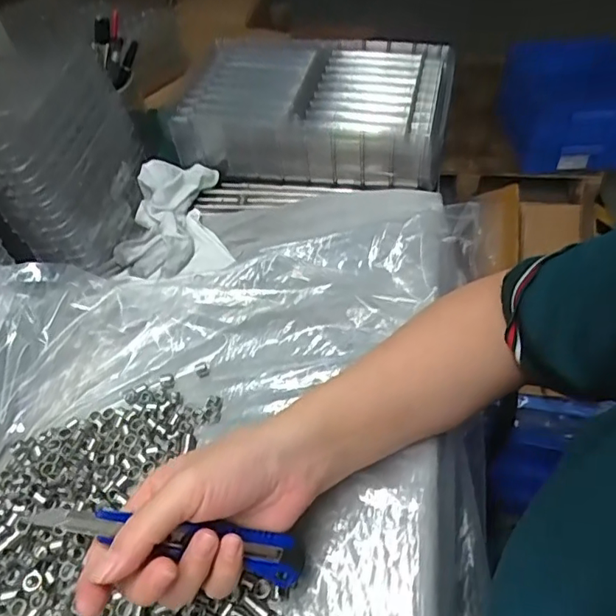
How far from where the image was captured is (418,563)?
316 millimetres

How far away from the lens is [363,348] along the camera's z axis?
423 mm

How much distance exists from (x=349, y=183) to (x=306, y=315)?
18.2 cm

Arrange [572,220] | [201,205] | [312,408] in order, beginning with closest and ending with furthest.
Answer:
[312,408], [201,205], [572,220]

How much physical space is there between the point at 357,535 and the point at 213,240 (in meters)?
0.303

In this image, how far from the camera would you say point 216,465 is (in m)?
0.276

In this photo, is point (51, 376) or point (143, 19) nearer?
point (51, 376)

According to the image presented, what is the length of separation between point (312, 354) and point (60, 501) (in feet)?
0.671

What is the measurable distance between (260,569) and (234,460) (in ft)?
0.215

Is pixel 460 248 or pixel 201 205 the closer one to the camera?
pixel 460 248

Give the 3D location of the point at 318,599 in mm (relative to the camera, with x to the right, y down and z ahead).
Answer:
(6, 171, 314)

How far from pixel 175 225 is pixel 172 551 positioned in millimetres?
323

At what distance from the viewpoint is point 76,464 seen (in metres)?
0.378

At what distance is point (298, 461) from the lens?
296 mm

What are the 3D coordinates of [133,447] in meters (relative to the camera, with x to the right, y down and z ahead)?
(-0.126, 0.101, 0.387)

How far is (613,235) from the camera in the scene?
28.9 centimetres

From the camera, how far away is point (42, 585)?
1.077 ft

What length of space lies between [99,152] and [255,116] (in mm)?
155

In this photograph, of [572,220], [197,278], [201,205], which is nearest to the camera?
[197,278]

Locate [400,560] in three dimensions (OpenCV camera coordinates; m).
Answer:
(0.055, 0.151, 0.320)

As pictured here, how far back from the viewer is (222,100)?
556 mm

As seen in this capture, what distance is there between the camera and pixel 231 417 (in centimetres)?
40.0
